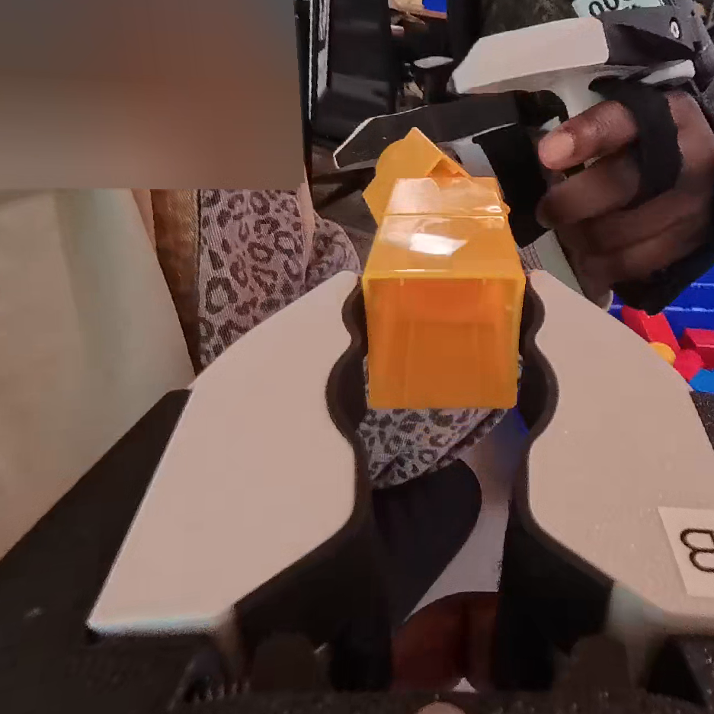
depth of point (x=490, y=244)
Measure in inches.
Around 4.9 inches.
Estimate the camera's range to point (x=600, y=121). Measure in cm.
Around 19.0 centimeters.
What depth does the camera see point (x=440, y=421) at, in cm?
Around 36.7 centimeters.
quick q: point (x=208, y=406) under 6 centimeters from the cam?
No.
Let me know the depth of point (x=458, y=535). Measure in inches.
Around 15.2 inches.
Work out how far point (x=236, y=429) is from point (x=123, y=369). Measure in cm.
Around 25.1 centimeters.
